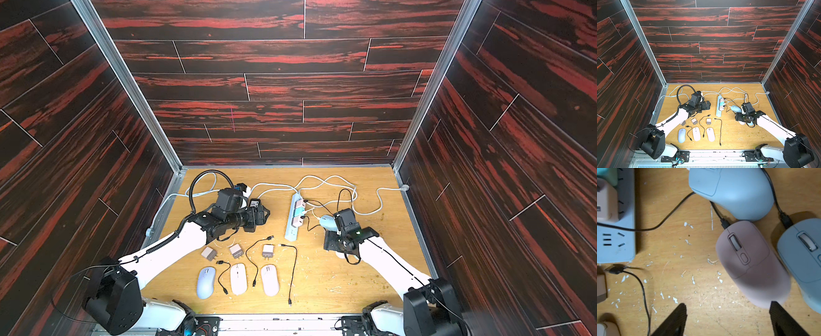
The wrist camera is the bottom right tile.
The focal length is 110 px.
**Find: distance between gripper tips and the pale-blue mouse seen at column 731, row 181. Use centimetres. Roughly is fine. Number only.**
11

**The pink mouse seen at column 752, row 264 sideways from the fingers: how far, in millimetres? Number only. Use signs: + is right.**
+28

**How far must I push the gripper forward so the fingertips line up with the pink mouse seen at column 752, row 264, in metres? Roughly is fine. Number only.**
0.04

